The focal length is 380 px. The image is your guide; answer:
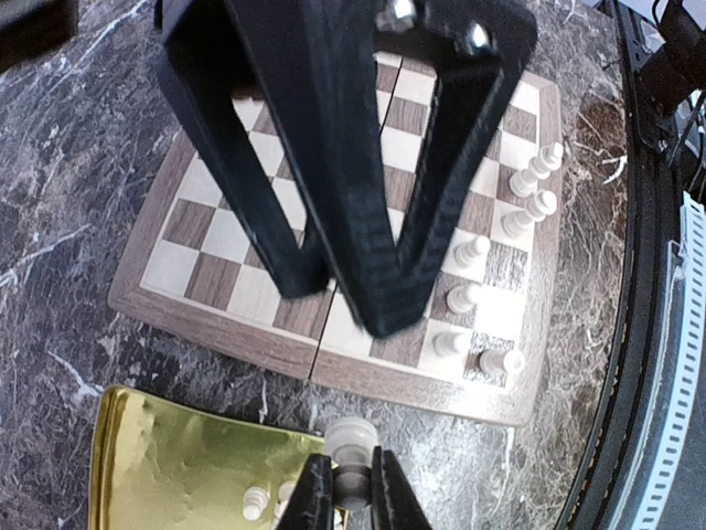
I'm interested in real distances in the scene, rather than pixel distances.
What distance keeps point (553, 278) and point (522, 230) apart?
43 millimetres

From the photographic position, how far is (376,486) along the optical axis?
74 mm

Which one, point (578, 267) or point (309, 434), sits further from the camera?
point (578, 267)

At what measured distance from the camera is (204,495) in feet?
0.69

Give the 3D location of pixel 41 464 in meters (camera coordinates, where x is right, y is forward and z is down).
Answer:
(-0.240, 0.204, 0.157)

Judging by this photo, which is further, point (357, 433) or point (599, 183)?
point (599, 183)

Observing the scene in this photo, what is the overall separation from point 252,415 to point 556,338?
0.726 feet

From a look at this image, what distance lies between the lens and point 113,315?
0.24 meters

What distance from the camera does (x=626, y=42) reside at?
1.107 ft

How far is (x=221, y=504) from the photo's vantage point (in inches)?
8.18

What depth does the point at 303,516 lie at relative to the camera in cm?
6.3

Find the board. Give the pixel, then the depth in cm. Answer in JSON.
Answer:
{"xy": [332, 332], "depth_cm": 21.7}

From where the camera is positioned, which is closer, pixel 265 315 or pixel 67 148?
pixel 265 315

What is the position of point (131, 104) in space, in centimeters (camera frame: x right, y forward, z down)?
(-19.1, 28.4, -14.6)

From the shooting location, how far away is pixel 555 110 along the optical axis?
27.0 cm

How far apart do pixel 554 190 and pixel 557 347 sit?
11.6 cm

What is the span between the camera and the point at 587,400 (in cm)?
23.5

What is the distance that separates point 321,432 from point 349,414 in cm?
2.1
